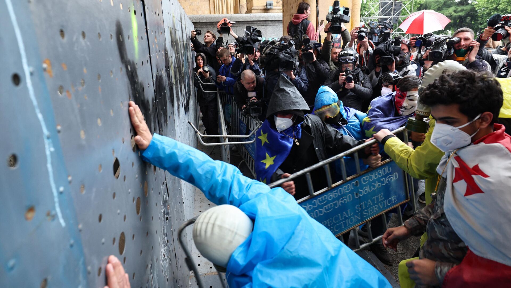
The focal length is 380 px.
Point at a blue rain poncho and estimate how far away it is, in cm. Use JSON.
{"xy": [273, 228], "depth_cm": 146.9}
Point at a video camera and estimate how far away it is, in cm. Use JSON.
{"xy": [279, 56], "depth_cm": 383.6}
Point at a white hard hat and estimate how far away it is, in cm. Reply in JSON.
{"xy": [221, 232], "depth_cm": 147.6}
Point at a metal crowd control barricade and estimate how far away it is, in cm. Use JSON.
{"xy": [357, 195], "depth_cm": 273.3}
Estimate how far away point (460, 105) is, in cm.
166.0
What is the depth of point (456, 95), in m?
1.65
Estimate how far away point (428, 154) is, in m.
2.01
